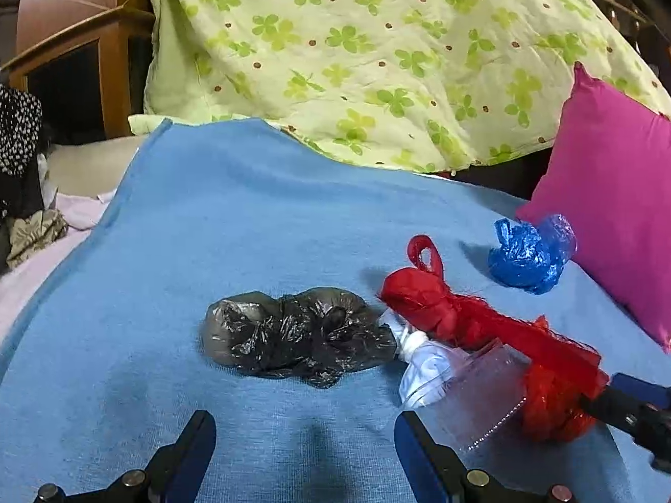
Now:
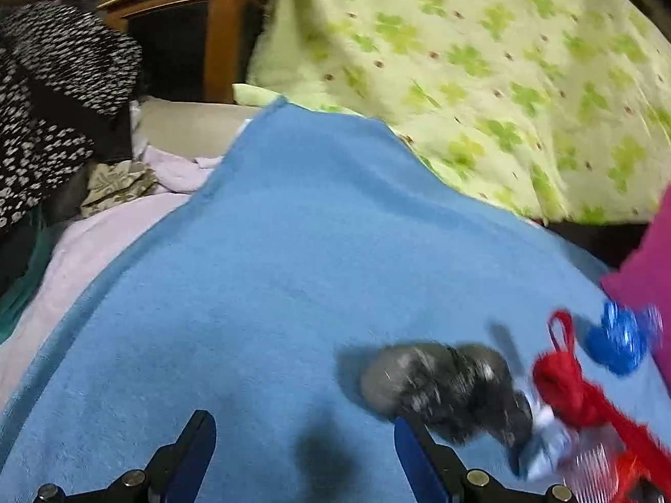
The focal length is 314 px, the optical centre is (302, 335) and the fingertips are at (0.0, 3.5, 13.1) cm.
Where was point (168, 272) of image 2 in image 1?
[80, 298]
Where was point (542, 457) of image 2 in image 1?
[418, 382]
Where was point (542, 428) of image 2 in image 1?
[412, 354]
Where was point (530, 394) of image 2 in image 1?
[396, 324]
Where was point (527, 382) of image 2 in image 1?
[393, 313]
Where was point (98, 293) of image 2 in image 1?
[22, 327]
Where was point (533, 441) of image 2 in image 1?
[409, 370]
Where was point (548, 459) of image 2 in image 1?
[426, 382]
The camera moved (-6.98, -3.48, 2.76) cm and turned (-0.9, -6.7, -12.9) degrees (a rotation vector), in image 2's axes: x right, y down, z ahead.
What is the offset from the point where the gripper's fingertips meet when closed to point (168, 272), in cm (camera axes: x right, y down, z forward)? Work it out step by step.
Same point in image 1: (80, 298)
Lens distortion: too large to triangulate
Depth ≈ 24.3 cm
Right of the camera ≈ -11.2 cm
Down from the camera ≈ -5.2 cm
From the fingertips = (right, down, depth) - fingertips = (-11.2, -5.2, 24.3) - (0.0, 3.5, 13.1) = (-11.2, -8.7, 11.2) cm
Between the fingers? no
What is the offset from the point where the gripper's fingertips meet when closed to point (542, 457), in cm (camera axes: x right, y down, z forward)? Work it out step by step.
Same point in image 1: (418, 382)
Lens distortion: too large to triangulate
Depth ≈ 14.9 cm
Right of the camera ≈ 15.7 cm
Down from the camera ≈ 8.0 cm
From the fingertips = (right, down, depth) - fingertips = (15.7, 8.0, 14.9) - (0.0, 3.5, 13.1) = (15.7, 4.5, 1.8) cm
Between the fingers? no
